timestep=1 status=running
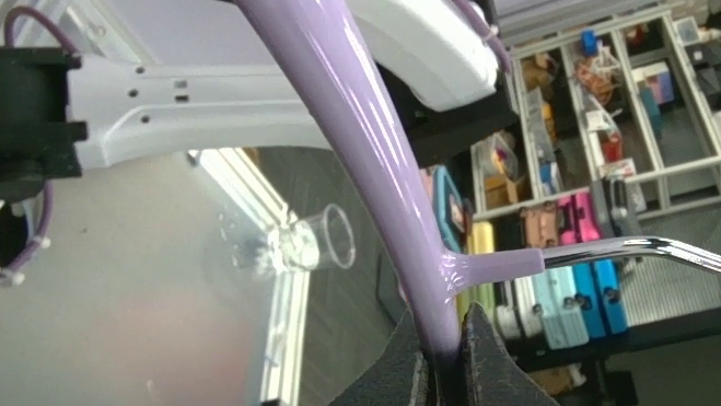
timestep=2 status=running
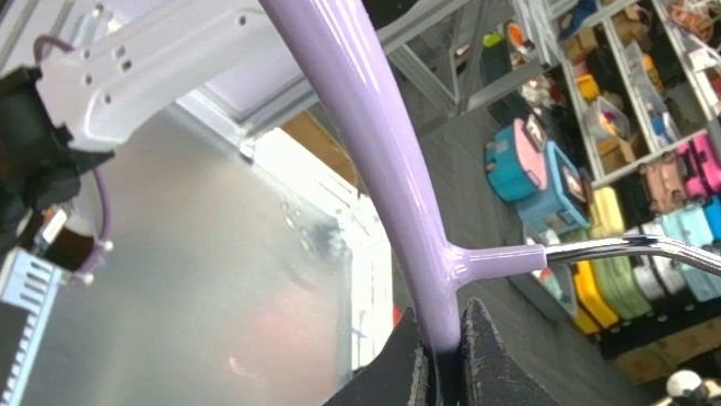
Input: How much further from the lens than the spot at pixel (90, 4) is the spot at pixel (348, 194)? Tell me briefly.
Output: 0.25 m.
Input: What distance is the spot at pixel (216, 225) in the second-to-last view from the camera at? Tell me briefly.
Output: Roughly 0.88 m from the viewpoint.
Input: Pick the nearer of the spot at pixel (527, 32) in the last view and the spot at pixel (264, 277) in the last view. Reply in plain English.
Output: Going with the spot at pixel (264, 277) in the last view.
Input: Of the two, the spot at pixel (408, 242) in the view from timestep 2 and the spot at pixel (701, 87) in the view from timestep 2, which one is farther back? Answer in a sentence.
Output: The spot at pixel (701, 87) in the view from timestep 2 is further away.
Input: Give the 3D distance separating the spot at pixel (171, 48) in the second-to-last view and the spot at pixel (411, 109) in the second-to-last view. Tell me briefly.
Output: ~0.43 m
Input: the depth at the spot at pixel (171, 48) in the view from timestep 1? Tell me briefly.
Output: Around 0.83 m.
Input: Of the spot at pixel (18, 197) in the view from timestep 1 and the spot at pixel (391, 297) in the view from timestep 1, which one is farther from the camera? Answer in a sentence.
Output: The spot at pixel (391, 297) in the view from timestep 1 is the more distant one.
